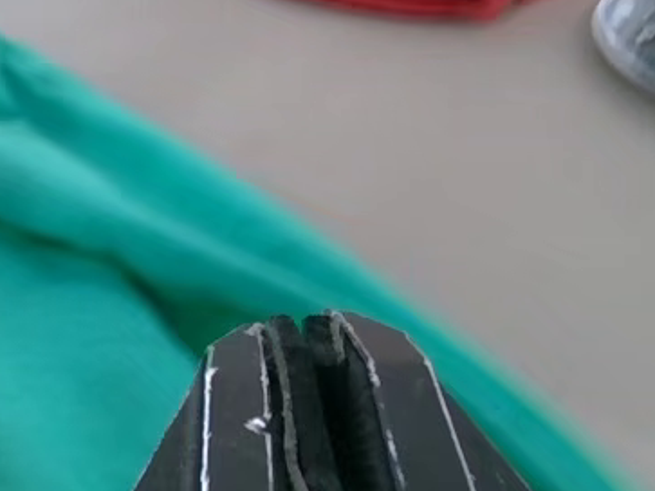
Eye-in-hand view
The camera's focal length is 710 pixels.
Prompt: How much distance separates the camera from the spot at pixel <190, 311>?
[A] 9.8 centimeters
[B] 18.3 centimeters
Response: [B]

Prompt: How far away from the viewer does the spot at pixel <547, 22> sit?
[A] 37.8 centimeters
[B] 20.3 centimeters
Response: [A]

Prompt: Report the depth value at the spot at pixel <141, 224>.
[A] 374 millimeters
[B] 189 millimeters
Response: [B]

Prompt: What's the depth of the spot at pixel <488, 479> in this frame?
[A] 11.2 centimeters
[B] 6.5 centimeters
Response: [B]

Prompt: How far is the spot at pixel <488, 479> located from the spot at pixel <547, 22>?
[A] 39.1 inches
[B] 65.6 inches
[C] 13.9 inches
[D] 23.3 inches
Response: [C]

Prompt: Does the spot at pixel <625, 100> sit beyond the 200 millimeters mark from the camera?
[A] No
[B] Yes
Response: [B]

